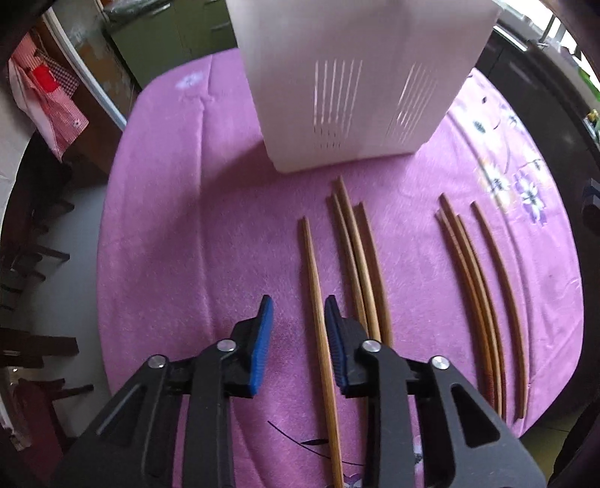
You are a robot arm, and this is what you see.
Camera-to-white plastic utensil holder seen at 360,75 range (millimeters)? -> 91 mm
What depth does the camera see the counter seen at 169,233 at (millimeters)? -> 166 mm
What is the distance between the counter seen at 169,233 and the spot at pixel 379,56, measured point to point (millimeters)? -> 187 mm
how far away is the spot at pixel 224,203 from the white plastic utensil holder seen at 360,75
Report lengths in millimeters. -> 131 mm
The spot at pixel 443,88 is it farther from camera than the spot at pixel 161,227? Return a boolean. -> false
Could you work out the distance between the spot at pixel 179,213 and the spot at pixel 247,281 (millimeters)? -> 82 mm
